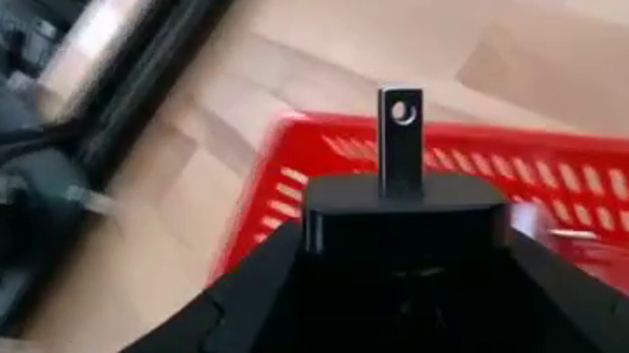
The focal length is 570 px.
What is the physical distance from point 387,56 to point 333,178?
0.190 meters

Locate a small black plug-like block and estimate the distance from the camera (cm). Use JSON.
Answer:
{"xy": [403, 284], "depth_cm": 8.4}

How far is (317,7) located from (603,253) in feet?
0.718

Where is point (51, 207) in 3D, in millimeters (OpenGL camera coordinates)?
(-163, -19, -363)

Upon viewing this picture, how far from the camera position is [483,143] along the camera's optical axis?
0.171 metres

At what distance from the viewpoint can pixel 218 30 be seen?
0.378 meters

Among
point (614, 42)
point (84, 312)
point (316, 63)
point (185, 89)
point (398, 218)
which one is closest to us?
point (398, 218)

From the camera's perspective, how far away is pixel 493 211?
0.272 ft

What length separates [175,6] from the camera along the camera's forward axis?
15.54 inches

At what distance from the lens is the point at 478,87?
9.58 inches

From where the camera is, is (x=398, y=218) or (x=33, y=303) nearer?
(x=398, y=218)

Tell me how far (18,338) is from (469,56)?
32.4 cm

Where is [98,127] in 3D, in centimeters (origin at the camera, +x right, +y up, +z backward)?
(-14.3, 3.3, -38.4)

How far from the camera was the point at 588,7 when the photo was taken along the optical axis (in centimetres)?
22.6

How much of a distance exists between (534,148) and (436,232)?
9.1 cm

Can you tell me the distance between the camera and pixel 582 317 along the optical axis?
0.067 meters

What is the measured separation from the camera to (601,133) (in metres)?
0.204

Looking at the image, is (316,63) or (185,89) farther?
(185,89)
